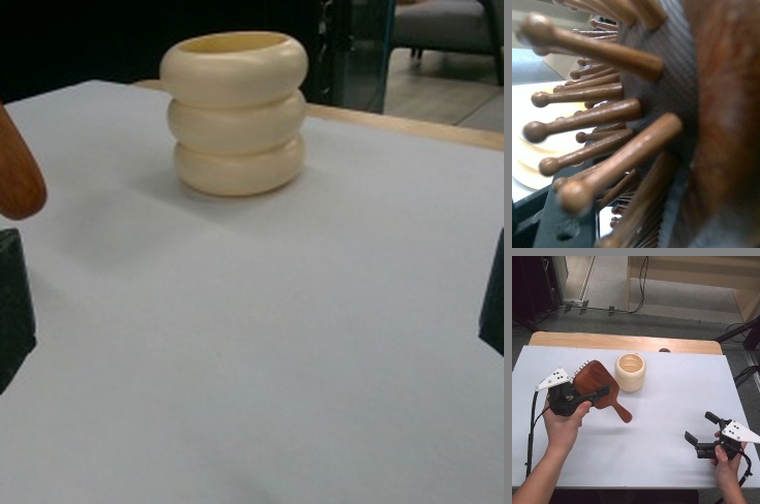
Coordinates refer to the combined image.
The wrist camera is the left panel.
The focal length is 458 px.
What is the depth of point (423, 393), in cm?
18.4
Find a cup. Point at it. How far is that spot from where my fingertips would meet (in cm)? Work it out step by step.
Where the fingertips would meet: at (260, 278), depth ~ 11.2 cm
Cup: at (236, 116), depth ~ 30.2 cm
Ahead = object depth - fingertip depth = 30.2 - 11.2 = 19.0 cm
Right of the fingertips ~ -0.1 cm
Down from the fingertips ~ -9.6 cm
Straight-line distance = sqrt(ahead**2 + right**2 + down**2) = sqrt(19.0**2 + (-0.1)**2 + (-9.6)**2) = 21.3 cm
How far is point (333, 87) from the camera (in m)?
1.637
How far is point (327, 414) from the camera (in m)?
0.179
